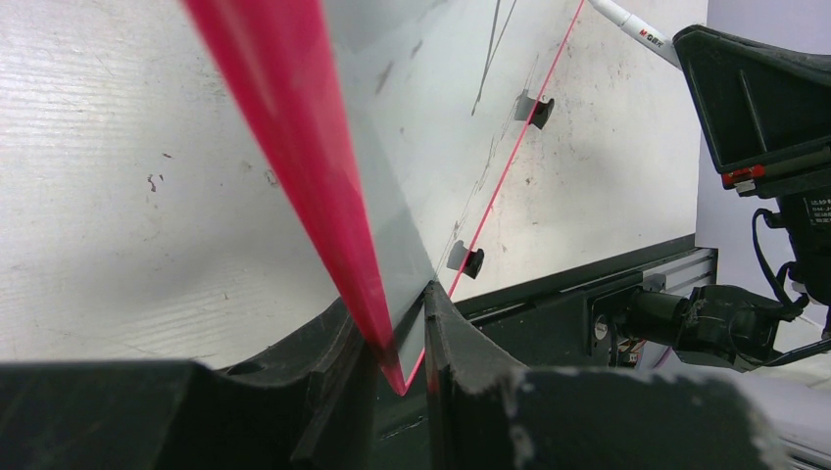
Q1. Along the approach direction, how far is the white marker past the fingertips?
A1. about 17.7 centimeters

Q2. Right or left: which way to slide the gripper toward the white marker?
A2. right

